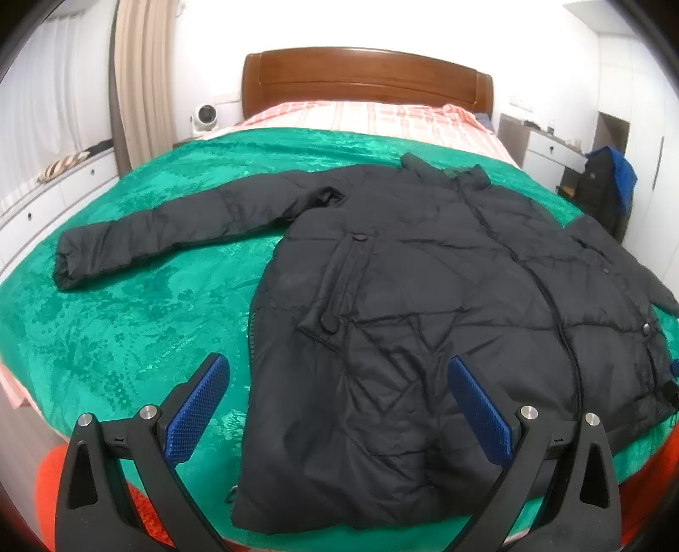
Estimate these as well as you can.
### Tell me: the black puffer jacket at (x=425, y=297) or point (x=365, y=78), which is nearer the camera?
The black puffer jacket at (x=425, y=297)

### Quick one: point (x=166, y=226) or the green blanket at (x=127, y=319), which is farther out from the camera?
Point (x=166, y=226)

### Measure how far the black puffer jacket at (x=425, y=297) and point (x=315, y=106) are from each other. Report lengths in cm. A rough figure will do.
178 centimetres

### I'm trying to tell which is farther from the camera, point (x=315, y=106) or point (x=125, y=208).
Point (x=315, y=106)

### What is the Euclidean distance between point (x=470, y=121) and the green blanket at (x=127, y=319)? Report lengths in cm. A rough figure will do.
203 centimetres

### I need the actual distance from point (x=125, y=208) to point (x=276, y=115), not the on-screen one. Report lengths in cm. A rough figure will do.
156 centimetres

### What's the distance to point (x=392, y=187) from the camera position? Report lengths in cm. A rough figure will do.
44 centimetres

